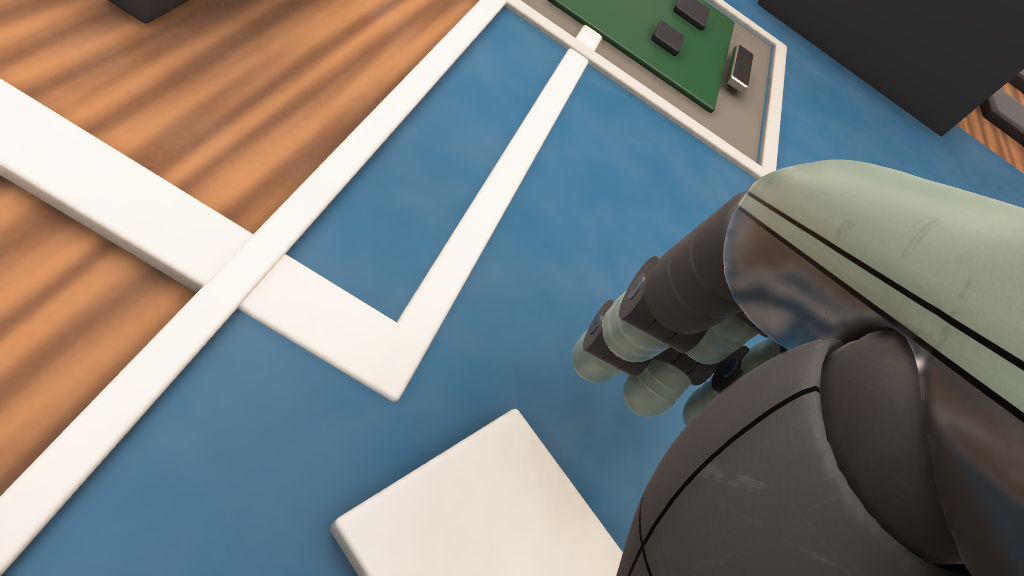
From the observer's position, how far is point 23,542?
0.578 ft

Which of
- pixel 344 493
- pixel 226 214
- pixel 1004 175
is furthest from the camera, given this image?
pixel 1004 175

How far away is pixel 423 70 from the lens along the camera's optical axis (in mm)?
363

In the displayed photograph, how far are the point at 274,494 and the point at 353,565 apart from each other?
3.1 centimetres

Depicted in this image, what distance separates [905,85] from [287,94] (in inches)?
23.31

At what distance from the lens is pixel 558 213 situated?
13.90 inches

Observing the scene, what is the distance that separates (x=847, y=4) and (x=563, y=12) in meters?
0.321

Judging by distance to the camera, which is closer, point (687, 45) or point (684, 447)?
point (684, 447)

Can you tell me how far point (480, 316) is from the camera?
0.956 feet

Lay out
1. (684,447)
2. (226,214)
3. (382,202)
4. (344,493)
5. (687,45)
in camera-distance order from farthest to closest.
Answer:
(687,45), (382,202), (226,214), (344,493), (684,447)

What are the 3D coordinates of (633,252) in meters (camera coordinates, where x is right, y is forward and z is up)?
(0.061, 0.363, 0.018)

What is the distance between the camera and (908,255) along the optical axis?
91mm

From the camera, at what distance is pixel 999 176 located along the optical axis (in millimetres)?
706

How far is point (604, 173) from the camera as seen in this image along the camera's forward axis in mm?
392

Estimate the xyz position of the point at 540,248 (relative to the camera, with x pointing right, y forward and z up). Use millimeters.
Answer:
(13, 332, 18)

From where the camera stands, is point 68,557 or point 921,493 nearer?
point 921,493

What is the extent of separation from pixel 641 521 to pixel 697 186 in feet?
1.146

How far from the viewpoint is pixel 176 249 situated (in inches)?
9.57

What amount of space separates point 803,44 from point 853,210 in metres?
0.633

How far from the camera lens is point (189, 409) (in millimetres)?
217

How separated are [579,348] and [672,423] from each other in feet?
0.297

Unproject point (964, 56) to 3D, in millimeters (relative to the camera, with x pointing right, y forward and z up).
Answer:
(401, 644, 205)
